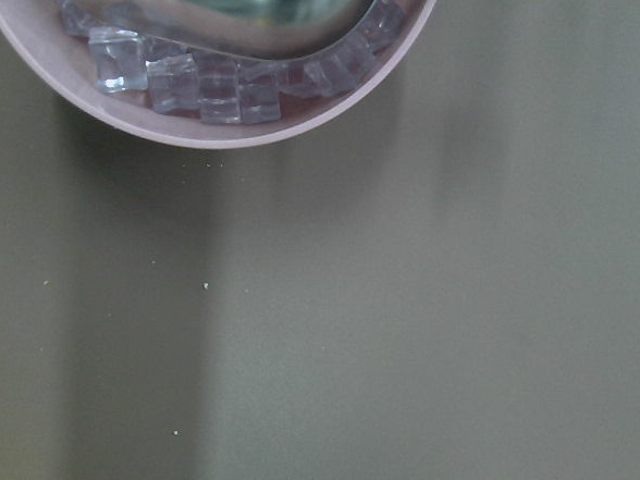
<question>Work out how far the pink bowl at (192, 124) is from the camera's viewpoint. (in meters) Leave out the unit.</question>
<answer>0.253</answer>
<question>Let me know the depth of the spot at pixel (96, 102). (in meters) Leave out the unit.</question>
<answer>0.220</answer>
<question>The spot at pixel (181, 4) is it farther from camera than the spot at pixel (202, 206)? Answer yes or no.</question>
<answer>No</answer>
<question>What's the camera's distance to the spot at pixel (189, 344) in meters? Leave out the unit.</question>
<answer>0.320</answer>
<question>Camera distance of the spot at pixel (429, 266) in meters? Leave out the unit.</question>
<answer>0.319</answer>
